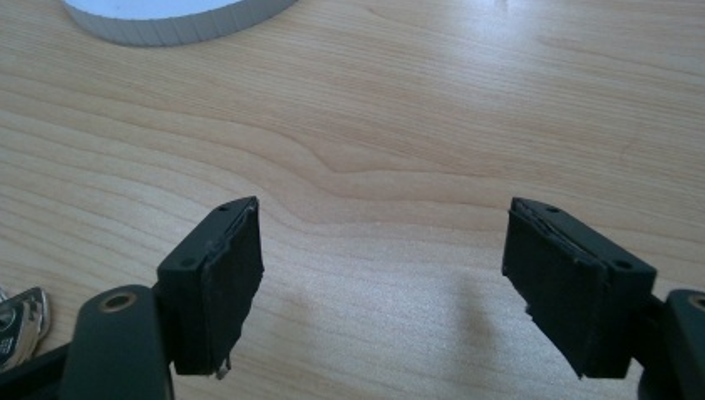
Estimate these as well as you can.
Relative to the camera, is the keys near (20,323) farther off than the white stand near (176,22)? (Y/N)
N.

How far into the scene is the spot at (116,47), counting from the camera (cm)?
Around 19.6 cm.

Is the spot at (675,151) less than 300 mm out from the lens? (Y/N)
Y.

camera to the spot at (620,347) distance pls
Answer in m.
Around 0.064 m.

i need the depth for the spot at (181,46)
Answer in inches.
Around 7.7 in.

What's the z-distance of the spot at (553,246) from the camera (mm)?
Around 75 mm.

